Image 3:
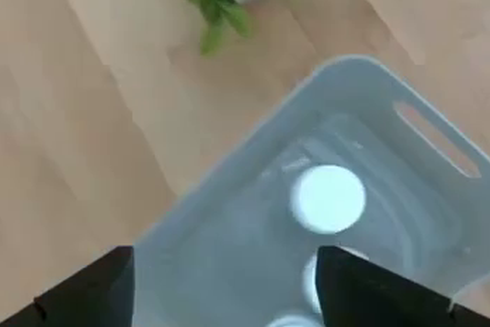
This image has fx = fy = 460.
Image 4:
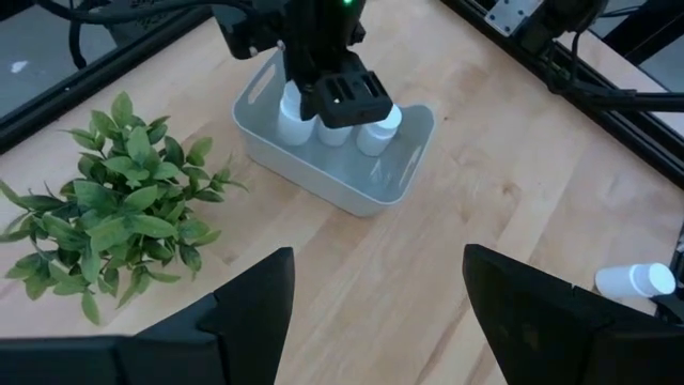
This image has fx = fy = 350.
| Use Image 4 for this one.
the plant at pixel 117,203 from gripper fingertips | 0.210 m |
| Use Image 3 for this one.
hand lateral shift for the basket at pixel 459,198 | 0.156 m right |
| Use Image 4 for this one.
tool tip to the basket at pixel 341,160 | 0.333 m |
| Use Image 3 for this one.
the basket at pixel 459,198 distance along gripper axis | 0.153 m |
